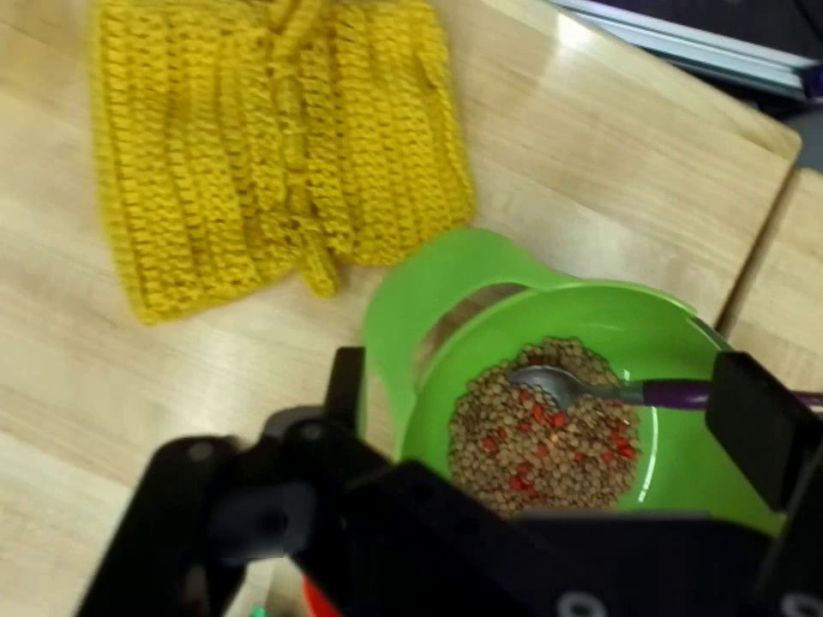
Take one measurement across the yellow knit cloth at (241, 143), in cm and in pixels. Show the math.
Physical size ≈ 18.6 cm
Edges: (96, 166), (454, 110)
Size in pixels = sqrt((454 - 96)^2 + (166 - 110)^2) = 362 px
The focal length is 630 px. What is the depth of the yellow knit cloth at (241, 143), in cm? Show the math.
Distance from the camera = focal length * physical size / size in pixels = 630 * 18.6 / 362 = 32.4 cm
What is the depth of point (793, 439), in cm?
12.6
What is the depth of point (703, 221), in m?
0.378
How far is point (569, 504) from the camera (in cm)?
36.8
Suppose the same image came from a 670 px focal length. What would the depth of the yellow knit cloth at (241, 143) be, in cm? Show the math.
Distance from the camera = focal length * physical size / size in pixels = 670 * 18.6 / 362 = 34.4 cm
